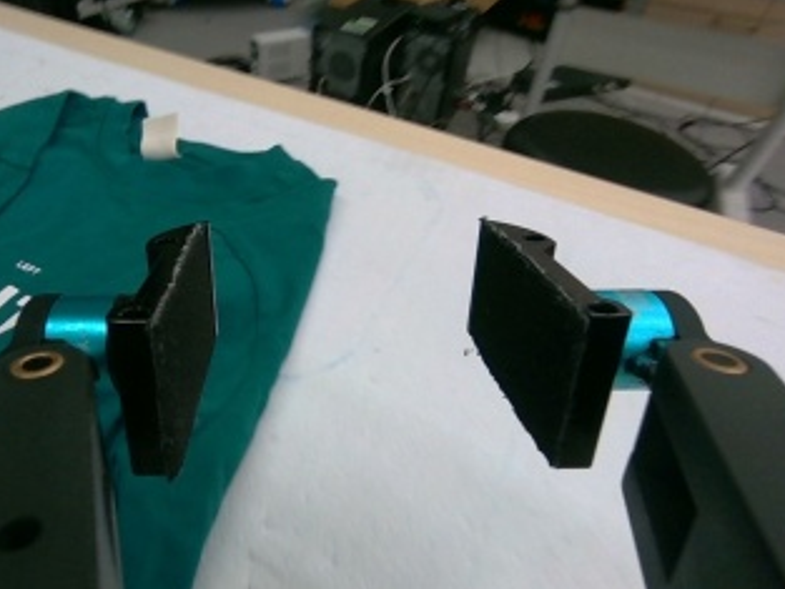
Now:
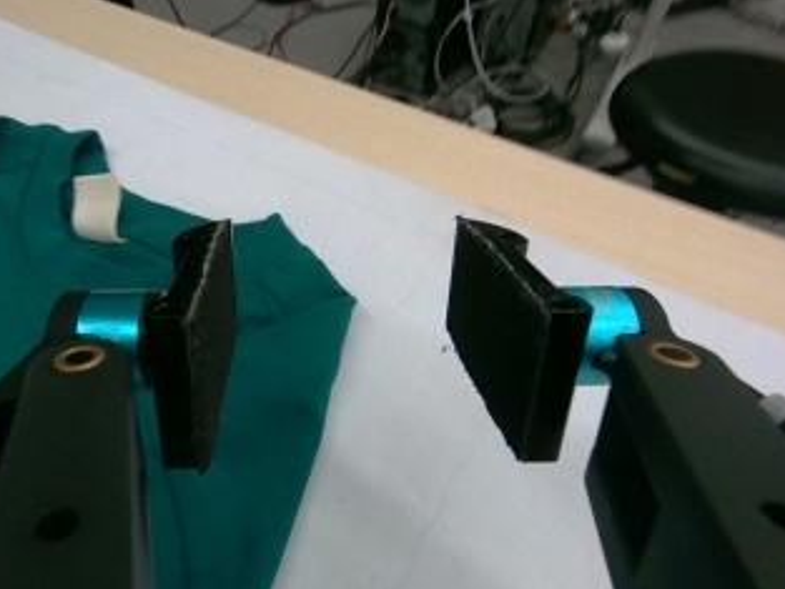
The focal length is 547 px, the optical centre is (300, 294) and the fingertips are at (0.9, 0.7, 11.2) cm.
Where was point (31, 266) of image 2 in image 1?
[114, 173]
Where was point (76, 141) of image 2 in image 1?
[132, 106]
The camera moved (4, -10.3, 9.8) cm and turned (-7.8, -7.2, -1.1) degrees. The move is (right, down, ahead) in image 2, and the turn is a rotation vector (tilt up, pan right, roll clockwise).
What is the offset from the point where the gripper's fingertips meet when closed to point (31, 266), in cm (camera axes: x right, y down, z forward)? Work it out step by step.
Match in image 1: (114, 173)
Lens distortion: small
With the camera's turn undone = (114, 173) rotated by (7.8, 7.2, 1.1) degrees = (185, 95)
Shift in y = 95 - 266 = -171 px
Pixels from centre = 95 - 294 = -199 px
Depth = (focal length * move down - pixels from centre * move ahead) / shift = (547 * (-10.3) - (-199) * 9.8) / (-171) = (-5634.1 - (-1950.2)) / (-171) = -3683.9 / (-171) = 21.5 cm
Right of the camera = (x - centre x) * depth / focal length = (31 - 300) * 21.5 / 547 = -10.6 cm
Down from the camera = (y - centre y) * depth / focal length = (266 - 294) * 21.5 / 547 = -1.1 cm
Offset = (right, down, depth) - fingertips = (-10.6, -1.1, 21.5) - (0.9, 0.7, 11.2) = (-11.5, -1.8, 10.3) cm
Is that point where the fingertips would close? no
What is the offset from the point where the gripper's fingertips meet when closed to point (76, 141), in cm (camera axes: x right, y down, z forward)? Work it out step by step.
Match in image 1: (132, 106)
Lens distortion: small
With the camera's turn undone = (132, 106) rotated by (7.8, 7.2, 1.1) degrees = (202, 23)
Shift in x = 202 - 76 = 126 px
Pixels from centre = 202 - 300 = -98 px
Depth = (focal length * move right - pixels from centre * move ahead) / shift = (547 * 4 - (-98) * 9.8) / 126 = (2188 - (-960.4)) / 126 = 3148.4 / 126 = 25.0 cm
Right of the camera = (x - centre x) * depth / focal length = (76 - 300) * 25.0 / 547 = -10.2 cm
Down from the camera = (y - centre y) * depth / focal length = (141 - 294) * 25.0 / 547 = -7.0 cm
Offset = (right, down, depth) - fingertips = (-10.2, -7.0, 25.0) - (0.9, 0.7, 11.2) = (-11.1, -7.7, 13.8) cm
Is that point where the fingertips would close? no
